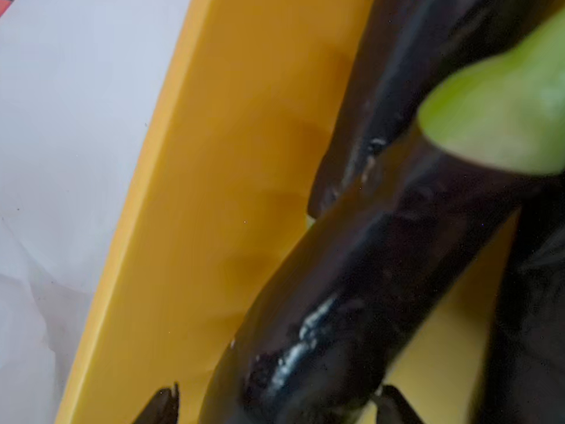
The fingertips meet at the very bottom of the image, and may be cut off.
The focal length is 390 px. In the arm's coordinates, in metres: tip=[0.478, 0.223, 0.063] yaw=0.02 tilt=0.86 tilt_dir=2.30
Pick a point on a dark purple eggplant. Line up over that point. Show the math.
Dark purple eggplant: at (316, 350)
Where the gripper would land: (282, 409)
Gap right in the image ≈ 0.017 m
Gap up in the image ≈ 0.018 m
Image right, in the arm's axes = (cos(yaw), sin(yaw)) = (cos(0.02), sin(0.02)) = (1.000, 0.020)
Image up, in the arm's axes = (-sin(yaw), cos(yaw)) = (-0.020, 1.000)
Move = gap right × image right + gap up × image up = 0.017 × (1.000, 0.020) + 0.018 × (-0.020, 1.000) = (0.017, 0.018) m
Target = tip + move = (0.478, 0.223) + (0.017, 0.018) = (0.495, 0.241) m
Length of the move = √(0.017² + 0.018²) = 0.025 m
Lined up before the move (within 0.02 m)? 0.025 ≥ 0.02, so no
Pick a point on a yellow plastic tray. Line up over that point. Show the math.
Yellow plastic tray: at (176, 201)
Where the gripper would land: (282, 409)
Gap right in the image ≈ -0.024 m
Gap up in the image ≈ 0.047 m
Image right, in the arm's axes = (cos(yaw), sin(yaw)) = (cos(0.02), sin(0.02)) = (1.000, 0.020)
Image up, in the arm's axes = (-sin(yaw), cos(yaw)) = (-0.020, 1.000)
Move = gap right × image right + gap up × image up = -0.024 × (1.000, 0.020) + 0.047 × (-0.020, 1.000) = (-0.025, 0.047) m
Target = tip + move = (0.478, 0.223) + (-0.025, 0.047) = (0.453, 0.270) m
Length of the move = √((-0.025)² + 0.047²) = 0.053 m
Lined up before the move (within 0.02 m)? 0.053 ≥ 0.02, so no
